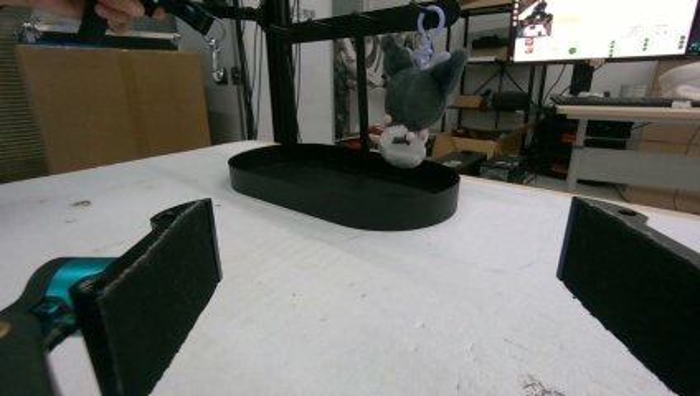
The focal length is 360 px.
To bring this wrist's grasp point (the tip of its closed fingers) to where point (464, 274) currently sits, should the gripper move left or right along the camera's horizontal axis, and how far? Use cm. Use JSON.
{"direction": "right", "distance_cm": 7.0}

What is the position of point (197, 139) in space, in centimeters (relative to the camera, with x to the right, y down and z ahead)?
(-86.1, -32.8, 202.2)

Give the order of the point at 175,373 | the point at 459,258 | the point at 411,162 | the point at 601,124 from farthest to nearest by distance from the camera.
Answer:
the point at 601,124 > the point at 411,162 > the point at 459,258 > the point at 175,373

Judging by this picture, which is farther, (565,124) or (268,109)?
(565,124)

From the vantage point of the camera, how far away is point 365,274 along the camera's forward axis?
0.25 metres

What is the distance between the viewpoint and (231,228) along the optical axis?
0.33 metres

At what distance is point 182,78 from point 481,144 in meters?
1.84

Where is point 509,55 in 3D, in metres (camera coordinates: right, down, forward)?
(0.693, -0.618, 1.551)

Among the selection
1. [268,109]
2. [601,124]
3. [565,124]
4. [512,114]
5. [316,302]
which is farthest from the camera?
[512,114]

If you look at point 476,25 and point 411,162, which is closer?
point 411,162

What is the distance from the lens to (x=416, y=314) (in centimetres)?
20.8

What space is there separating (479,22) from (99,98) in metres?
2.69

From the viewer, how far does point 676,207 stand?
183.3cm

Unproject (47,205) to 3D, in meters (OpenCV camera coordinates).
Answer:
(-0.335, 0.009, 0.394)

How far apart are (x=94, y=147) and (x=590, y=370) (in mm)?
2092

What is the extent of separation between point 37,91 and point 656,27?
2503 mm

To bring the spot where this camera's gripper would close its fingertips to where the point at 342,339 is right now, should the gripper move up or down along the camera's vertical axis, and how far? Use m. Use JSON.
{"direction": "down", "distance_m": 0.069}

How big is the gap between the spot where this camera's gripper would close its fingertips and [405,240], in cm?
19.3

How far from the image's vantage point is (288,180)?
46.3 centimetres

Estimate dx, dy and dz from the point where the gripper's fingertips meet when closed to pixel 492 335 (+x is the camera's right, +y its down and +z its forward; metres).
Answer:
(0.067, 0.067, 0.078)

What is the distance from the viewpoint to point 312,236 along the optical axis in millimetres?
307

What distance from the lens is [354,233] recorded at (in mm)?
313

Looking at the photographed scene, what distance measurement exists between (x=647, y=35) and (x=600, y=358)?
63.93 inches

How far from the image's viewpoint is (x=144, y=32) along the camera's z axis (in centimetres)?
191.7

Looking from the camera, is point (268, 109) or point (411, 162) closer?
point (411, 162)

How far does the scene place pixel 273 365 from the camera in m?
0.17

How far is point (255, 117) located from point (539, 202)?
1498 millimetres
